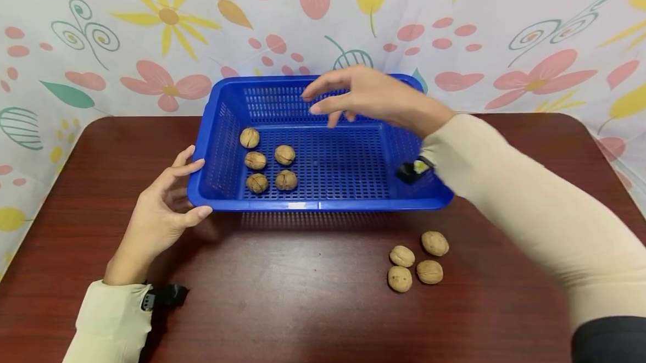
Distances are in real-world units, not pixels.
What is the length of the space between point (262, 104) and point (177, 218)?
27.8 cm

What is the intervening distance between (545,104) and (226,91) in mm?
586

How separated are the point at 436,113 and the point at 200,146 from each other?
31.1 cm

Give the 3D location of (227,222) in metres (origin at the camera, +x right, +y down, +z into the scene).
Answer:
(-0.158, 0.076, 0.421)

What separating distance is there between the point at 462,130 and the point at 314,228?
0.258 m

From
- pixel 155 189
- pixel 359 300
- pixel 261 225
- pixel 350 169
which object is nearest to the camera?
pixel 155 189

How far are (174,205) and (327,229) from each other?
236 millimetres

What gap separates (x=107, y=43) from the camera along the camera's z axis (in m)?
0.350

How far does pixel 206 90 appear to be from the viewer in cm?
45.9

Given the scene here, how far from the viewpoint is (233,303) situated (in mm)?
363

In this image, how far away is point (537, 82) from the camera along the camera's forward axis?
467 millimetres

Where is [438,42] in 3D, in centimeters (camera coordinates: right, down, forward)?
(16.3, -22.0, 38.3)

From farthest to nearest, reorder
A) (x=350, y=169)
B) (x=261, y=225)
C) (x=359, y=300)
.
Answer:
(x=350, y=169), (x=261, y=225), (x=359, y=300)

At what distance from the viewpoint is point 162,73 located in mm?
407

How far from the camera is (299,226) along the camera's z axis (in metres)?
0.428

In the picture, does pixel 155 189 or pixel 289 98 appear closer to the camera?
pixel 155 189

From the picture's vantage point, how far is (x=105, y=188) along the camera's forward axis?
453 millimetres

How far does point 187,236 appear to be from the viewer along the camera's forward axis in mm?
410

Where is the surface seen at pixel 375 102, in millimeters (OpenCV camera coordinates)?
(58, -98, 295)

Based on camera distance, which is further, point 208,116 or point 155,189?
point 208,116

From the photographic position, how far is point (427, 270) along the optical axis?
1.219 ft

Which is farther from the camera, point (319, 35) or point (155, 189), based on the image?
point (319, 35)

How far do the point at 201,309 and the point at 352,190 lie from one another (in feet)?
0.997
